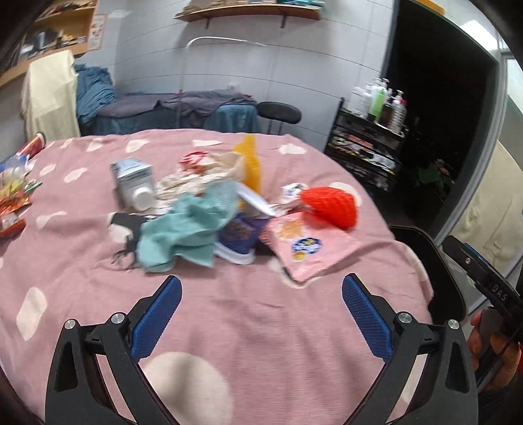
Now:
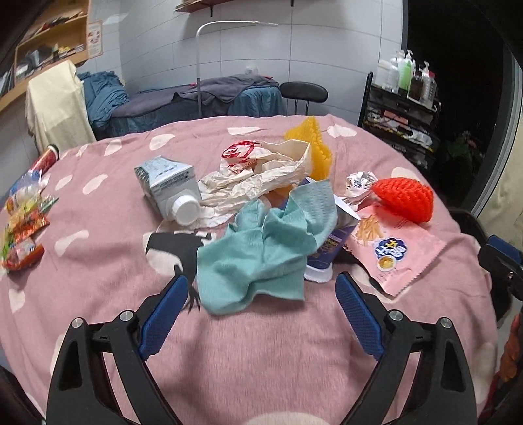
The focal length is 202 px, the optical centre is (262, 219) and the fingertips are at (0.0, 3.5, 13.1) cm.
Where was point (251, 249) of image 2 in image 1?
[179, 226]
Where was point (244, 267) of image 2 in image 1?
[171, 237]
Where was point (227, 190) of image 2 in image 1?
[176, 188]
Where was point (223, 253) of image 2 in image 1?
[160, 228]
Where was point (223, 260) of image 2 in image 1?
[159, 233]
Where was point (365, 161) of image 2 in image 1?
[306, 175]
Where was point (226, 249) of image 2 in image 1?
[162, 225]
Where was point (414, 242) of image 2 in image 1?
[330, 241]
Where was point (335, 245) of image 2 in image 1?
[247, 233]
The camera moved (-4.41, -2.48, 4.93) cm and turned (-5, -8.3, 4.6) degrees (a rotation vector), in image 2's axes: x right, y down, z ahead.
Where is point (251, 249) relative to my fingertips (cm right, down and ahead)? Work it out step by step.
In image 1: (179, 226)
Lens distortion: too large to triangulate
Estimated depth ≈ 13.6 cm
Right of the camera = (x - centre x) × depth / focal length = (251 - 262) × 13.6 / 202 = -0.7 cm
Down from the camera = (y - centre y) × depth / focal length = (249 - 219) × 13.6 / 202 = 2.0 cm
From the fingertips = (right, down, depth) - fingertips = (-0.7, 2.0, 13.6) - (0.0, 3.5, 13.1) = (-0.7, -1.5, 0.5) cm
Would the fingertips close on that exact spot? maybe
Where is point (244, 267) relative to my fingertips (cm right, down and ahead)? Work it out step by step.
In image 1: (171, 237)
Lens distortion: small
Without the rotation = (171, 237) rotated by (5, 8.3, -4.6) degrees = (206, 225)
Parallax in y = 225 - 267 = -42 px
Pixels from centre = 225 - 219 = 6 px
Depth = (focal length × move down - pixels from centre × move ahead) / parallax = (202 × (-2.48) - 6 × 4.93) / (-42) = (-500.96 - 29.58) / (-42) = -530.54 / (-42) = 12.6 cm
Right of the camera = (x - centre x) × depth / focal length = (244 - 262) × 12.6 / 202 = -1.1 cm
Down from the camera = (y - centre y) × depth / focal length = (267 - 219) × 12.6 / 202 = 3.0 cm
From the fingertips = (right, down, depth) - fingertips = (-1.1, 3.0, 12.6) - (0.0, 3.5, 13.1) = (-1.1, -0.5, -0.5) cm
Would the fingertips close on that exact spot? yes
